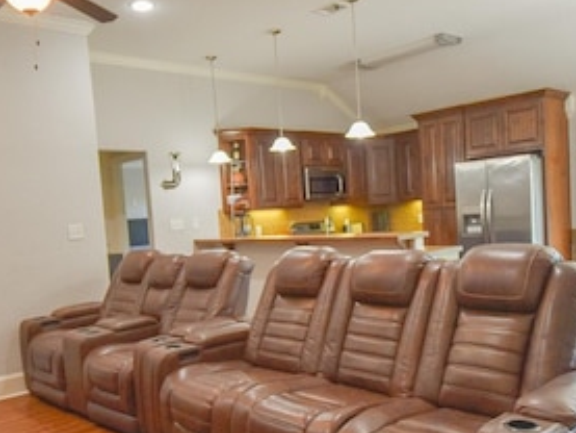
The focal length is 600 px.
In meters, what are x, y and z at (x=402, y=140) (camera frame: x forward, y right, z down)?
(8.37, 1.61, -1.04)

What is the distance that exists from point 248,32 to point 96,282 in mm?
2643

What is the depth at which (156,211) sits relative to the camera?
638cm

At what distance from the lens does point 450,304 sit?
8.30ft

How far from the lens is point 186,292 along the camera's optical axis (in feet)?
13.8

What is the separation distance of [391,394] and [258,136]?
16.5ft

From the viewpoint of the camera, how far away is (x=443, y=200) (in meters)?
7.44

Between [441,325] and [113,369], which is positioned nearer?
[441,325]

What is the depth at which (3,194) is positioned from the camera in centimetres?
469

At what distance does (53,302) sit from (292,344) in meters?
2.69

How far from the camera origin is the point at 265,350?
320 centimetres

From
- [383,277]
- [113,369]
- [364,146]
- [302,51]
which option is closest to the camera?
[383,277]

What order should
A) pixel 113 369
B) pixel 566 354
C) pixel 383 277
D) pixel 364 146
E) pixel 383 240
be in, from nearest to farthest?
pixel 566 354, pixel 383 277, pixel 113 369, pixel 383 240, pixel 364 146

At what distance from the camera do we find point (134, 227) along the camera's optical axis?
24.7 ft

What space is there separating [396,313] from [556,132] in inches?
197

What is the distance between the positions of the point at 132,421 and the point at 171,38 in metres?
3.60

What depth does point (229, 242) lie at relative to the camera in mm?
5757

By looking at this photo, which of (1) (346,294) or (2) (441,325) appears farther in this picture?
(1) (346,294)

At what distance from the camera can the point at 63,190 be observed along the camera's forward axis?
5007 mm

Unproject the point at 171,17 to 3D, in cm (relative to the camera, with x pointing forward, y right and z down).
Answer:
(511, -96, -164)

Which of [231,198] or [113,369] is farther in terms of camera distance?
[231,198]

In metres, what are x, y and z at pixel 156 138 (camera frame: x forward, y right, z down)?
(6.47, -1.38, -0.81)

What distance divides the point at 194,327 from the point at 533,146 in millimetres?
4804
